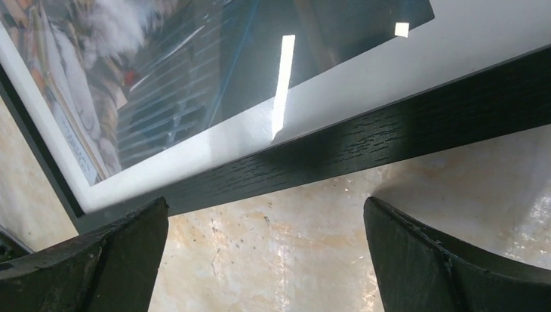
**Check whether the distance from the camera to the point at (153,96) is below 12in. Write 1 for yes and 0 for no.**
1

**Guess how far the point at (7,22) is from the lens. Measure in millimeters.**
287mm

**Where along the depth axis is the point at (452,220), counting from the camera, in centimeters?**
13.2cm

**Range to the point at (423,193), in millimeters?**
135mm

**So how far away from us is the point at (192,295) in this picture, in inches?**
11.1in

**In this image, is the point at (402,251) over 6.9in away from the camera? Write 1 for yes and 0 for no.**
0

